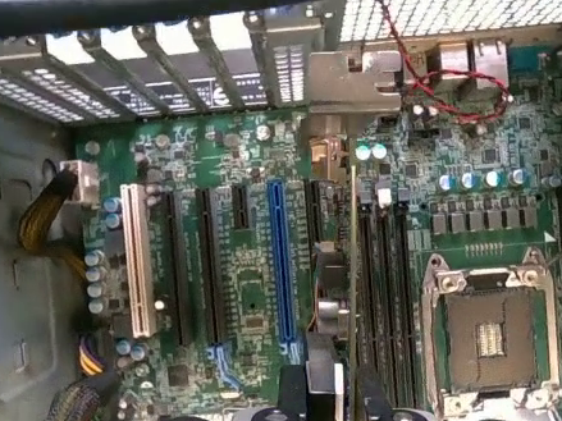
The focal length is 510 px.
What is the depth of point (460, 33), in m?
0.25
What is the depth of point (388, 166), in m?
0.29
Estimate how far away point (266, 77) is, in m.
0.23
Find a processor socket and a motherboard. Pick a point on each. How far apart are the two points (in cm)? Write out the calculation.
Processor socket: at (492, 337), depth ≈ 28.8 cm
Motherboard: at (254, 293), depth ≈ 29.4 cm
Offset in the image plane ≈ 13.9 cm
Depth offset = 29.4 - 28.8 = 0.6 cm
Total distance = √(offset in the image plane² + depth offset²) = √(13.9² + 0.6²) = 13.9 cm
